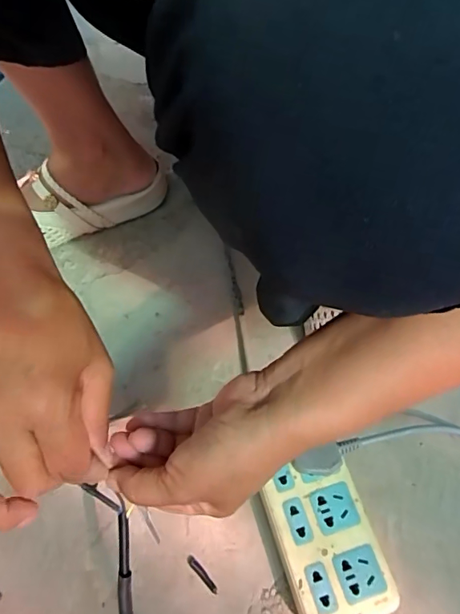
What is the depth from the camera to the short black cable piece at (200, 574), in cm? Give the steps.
Edge pixels: (187, 556), (217, 592)
Real size parallel to the image plane ≈ 3.9 cm
Apparent size = sqrt((217 - 187)^2 + (592 - 556)^2) = 47 px
Focal length ≈ 460 px
Depth = focal length * real size / apparent size = 460 * 3.9 / 47 = 38.2 cm
